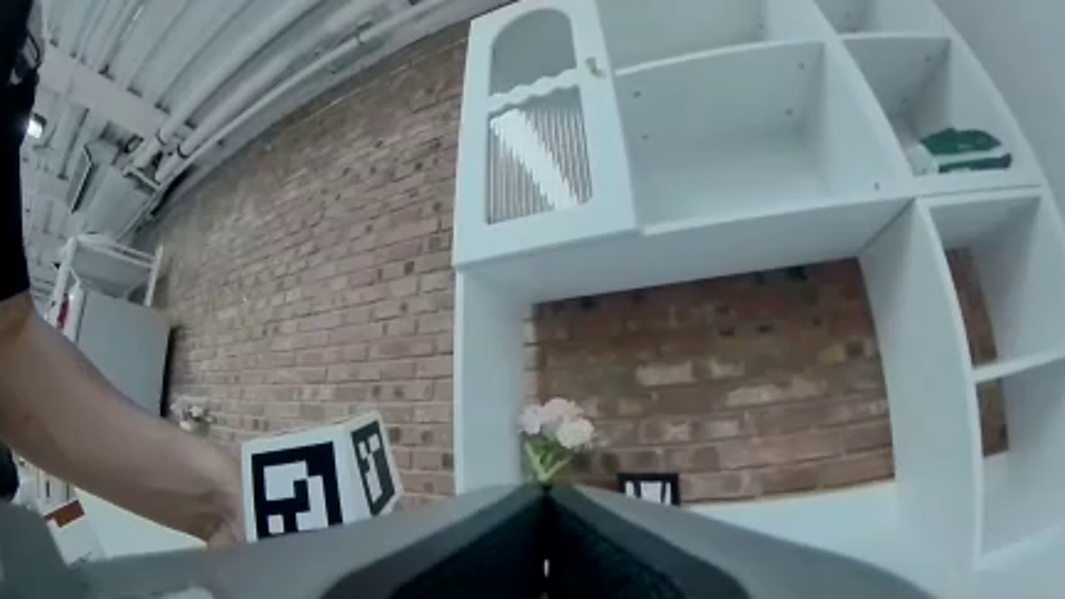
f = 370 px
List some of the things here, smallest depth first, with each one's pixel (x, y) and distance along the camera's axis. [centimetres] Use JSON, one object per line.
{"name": "black picture frame", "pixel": [669, 484], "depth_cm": 60.1}
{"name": "pink flower bouquet", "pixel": [553, 432], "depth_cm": 65.5}

